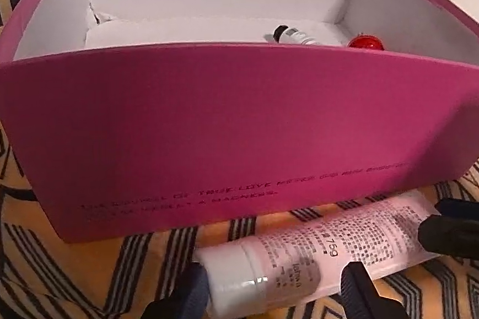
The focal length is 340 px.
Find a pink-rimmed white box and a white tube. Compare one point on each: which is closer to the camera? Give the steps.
Pink-rimmed white box: at (150, 104), depth ≈ 10.4 cm
White tube: at (285, 266), depth ≈ 13.6 cm
Comparison: 10.4 < 13.6
Answer: pink-rimmed white box
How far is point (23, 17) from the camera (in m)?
0.099
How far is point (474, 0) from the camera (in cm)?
42.1
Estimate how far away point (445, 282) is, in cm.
18.3
